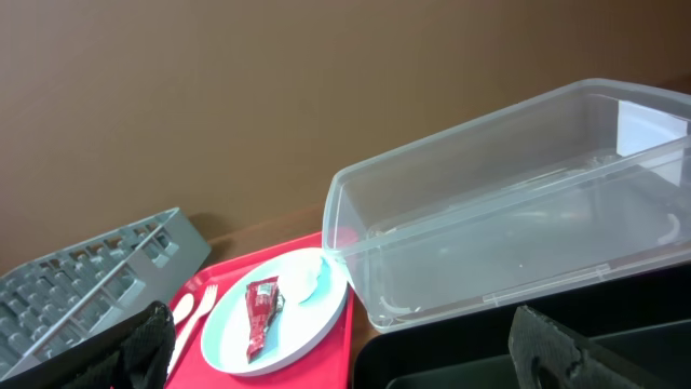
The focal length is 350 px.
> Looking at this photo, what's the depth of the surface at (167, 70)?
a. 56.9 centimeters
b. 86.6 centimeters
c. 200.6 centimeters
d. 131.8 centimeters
a. 56.9 centimeters
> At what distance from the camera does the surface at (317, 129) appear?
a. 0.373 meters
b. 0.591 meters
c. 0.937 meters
b. 0.591 meters
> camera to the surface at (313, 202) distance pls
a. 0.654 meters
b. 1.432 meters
a. 0.654 meters
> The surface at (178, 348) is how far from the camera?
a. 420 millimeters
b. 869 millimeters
a. 420 millimeters
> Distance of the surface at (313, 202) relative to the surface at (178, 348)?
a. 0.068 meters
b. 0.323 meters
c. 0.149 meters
b. 0.323 meters
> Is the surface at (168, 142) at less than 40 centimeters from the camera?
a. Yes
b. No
b. No
